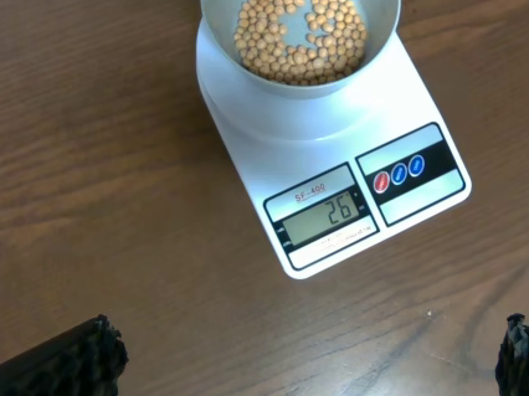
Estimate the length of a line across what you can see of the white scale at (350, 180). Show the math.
True size ≈ 15.1 cm
Edges: (232, 159), (416, 72)
Apparent size = √((416 - 232)² + (159 - 72)²) = 204 px
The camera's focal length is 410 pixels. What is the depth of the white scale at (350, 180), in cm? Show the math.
Depth = focal length · true size / apparent size = 410 · 15.1 / 204 = 30.3 cm
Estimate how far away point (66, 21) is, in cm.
32.0
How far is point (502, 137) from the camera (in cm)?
32.2
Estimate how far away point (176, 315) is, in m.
0.291
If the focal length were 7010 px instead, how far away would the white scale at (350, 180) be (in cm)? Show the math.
Depth = focal length · true size / apparent size = 7010 · 15.1 / 204 = 518.9 cm
